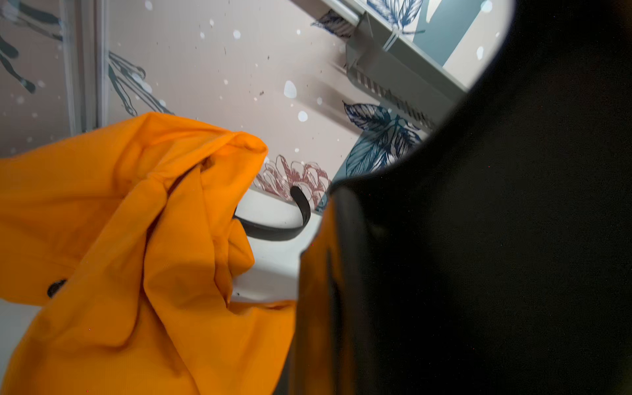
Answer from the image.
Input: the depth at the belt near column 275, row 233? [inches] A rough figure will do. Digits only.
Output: 18
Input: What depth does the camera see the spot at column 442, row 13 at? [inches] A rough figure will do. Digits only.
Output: 17
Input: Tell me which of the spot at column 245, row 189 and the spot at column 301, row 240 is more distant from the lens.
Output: spot at column 301, row 240
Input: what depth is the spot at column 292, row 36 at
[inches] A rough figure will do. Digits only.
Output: 17
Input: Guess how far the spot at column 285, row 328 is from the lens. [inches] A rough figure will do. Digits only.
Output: 13
